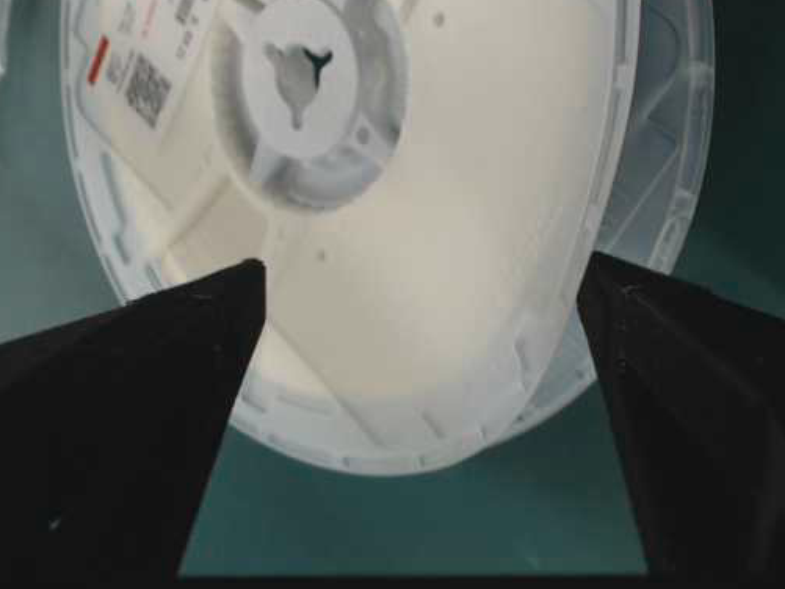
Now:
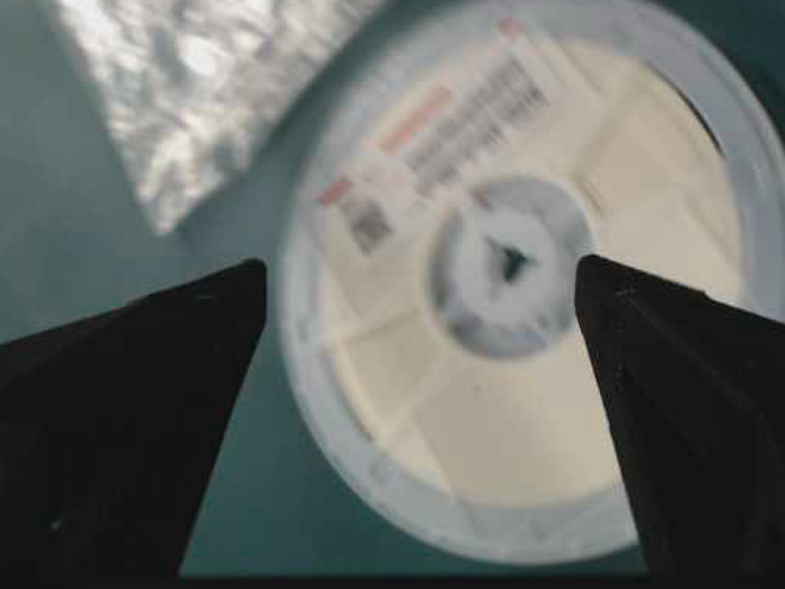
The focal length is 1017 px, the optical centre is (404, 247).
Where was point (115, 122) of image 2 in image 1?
out of view
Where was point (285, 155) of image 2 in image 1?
[39, 34]
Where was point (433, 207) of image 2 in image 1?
[199, 33]
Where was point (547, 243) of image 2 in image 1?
[335, 24]
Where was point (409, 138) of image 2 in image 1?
out of view
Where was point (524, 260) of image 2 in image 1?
[320, 61]
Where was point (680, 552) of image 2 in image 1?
on the gripper
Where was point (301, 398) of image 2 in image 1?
hidden
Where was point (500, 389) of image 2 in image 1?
[349, 246]
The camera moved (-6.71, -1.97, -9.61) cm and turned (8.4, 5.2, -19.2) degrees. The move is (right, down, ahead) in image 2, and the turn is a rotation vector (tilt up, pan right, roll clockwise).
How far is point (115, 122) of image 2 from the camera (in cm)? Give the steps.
Match in image 1: out of view, so can't triangulate
Estimated depth ≈ 44.0 cm
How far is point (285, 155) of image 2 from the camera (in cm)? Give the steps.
Match in image 1: (39, 34)
Lens distortion: small
Corrected for the turn = (39, 34) rotated by (-8.4, -5.2, 19.2) degrees = (12, 56)
Parallax in x = 12 − 285 = -273 px
Pixels from centre = 12 − 404 = -392 px
Depth = (focal length × move right − pixels from centre × move ahead) / parallax = (1017 × (-6.71) − (-392) × (-9.61)) / (-273) = (-6824.07 − 3767.12) / (-273) = -10591.19 / (-273) = 38.8 cm
